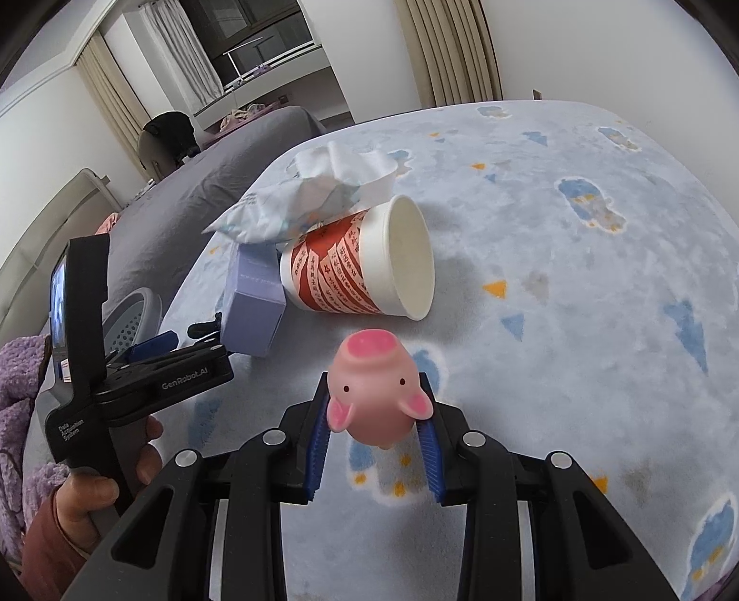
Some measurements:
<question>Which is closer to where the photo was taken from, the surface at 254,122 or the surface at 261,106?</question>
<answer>the surface at 254,122</answer>
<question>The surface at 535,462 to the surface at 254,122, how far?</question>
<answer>1.416m</answer>
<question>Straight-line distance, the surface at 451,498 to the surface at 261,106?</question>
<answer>2.694m</answer>
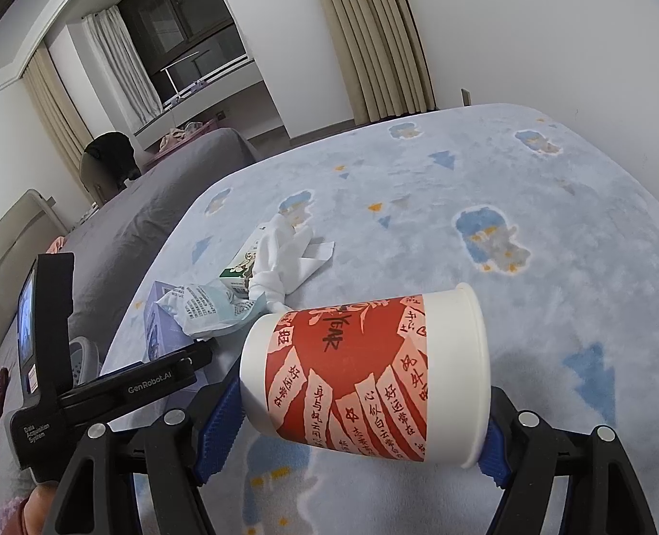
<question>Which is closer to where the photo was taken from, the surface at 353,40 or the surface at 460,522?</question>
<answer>the surface at 460,522</answer>
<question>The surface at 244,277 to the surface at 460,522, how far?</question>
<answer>0.234m</answer>
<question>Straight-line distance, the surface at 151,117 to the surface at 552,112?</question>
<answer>3.130m</answer>
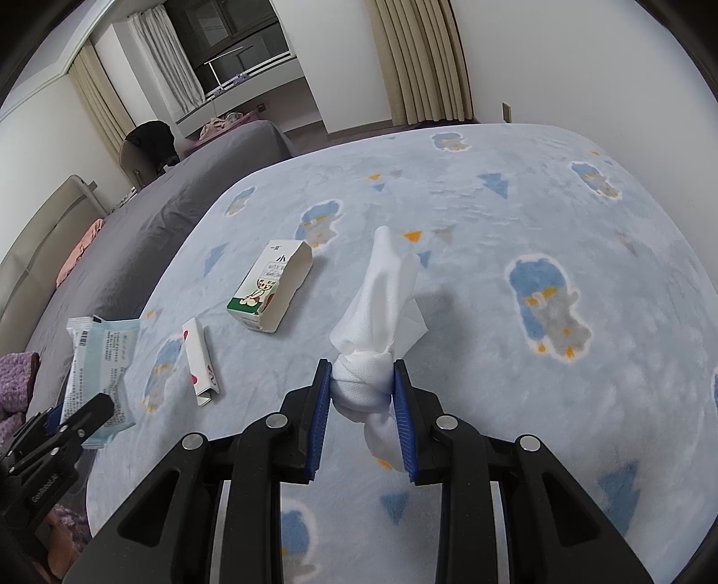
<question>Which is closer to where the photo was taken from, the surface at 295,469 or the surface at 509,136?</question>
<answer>the surface at 295,469</answer>
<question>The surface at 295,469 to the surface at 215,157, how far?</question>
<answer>0.997m</answer>
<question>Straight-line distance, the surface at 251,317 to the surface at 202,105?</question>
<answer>2.703m</answer>
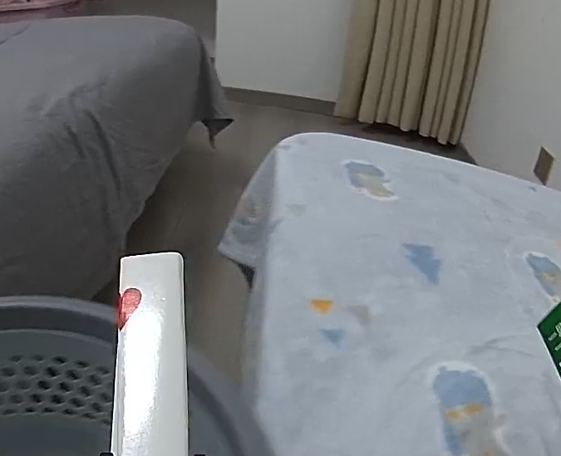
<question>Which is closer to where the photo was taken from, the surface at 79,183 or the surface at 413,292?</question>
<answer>the surface at 413,292</answer>
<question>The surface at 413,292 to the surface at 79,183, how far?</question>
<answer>0.432m</answer>
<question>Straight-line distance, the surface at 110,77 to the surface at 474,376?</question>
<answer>0.661m</answer>
